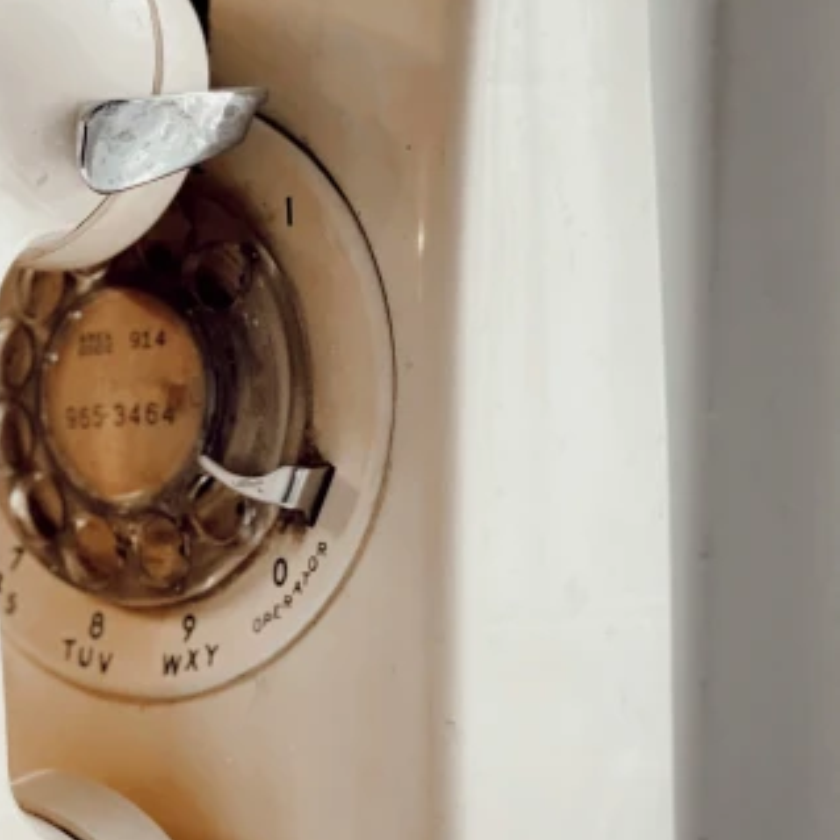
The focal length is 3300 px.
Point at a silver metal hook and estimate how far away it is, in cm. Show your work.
Location: (161, 135)
Endpoints: (80, 159), (267, 93)
Size in pixels = sqrt((267 - 80)^2 + (159 - 93)^2) = 198 px
Physical size ≈ 3.1 cm
Depth = focal length * physical size / size in pixels = 3300 * 3.1 / 198 = 51.7 cm
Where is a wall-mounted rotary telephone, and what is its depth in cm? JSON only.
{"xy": [256, 554], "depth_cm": 54.9}
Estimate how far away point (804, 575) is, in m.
0.581
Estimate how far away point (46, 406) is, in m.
0.570
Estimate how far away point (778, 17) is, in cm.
57.8
